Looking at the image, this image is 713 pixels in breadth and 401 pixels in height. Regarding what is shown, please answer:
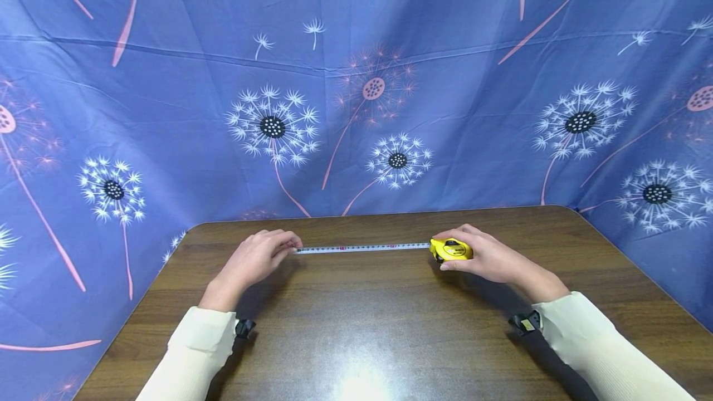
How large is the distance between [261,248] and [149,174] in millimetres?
339

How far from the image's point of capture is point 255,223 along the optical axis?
70.7 centimetres

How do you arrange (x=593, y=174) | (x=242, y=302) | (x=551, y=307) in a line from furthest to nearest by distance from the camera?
(x=593, y=174) > (x=242, y=302) > (x=551, y=307)

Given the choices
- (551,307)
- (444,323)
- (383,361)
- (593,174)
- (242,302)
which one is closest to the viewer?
(551,307)

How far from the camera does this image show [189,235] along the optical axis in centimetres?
68.0

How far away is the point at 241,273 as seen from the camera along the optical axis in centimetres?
39.9

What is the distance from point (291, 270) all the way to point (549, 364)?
0.48 meters

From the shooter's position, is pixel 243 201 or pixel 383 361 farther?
pixel 243 201

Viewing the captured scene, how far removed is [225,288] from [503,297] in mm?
486

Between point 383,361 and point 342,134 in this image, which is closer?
point 383,361

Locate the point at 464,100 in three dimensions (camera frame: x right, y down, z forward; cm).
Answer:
(21.4, -20.9, 48.4)

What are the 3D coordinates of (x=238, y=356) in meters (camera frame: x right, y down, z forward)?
(-0.186, 0.287, 0.430)

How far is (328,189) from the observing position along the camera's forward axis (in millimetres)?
630

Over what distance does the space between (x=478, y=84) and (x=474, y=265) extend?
354 millimetres

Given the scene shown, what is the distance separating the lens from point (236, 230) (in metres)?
0.69

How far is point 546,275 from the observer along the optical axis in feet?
1.23

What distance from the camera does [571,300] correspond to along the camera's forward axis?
1.117 ft

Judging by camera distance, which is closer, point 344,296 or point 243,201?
point 344,296

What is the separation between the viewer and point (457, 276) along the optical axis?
0.53m

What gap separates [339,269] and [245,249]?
0.21m

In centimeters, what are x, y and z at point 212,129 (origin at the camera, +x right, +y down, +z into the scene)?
(-26.9, -15.4, 50.7)

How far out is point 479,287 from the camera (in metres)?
0.50

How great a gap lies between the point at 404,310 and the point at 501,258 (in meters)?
0.20
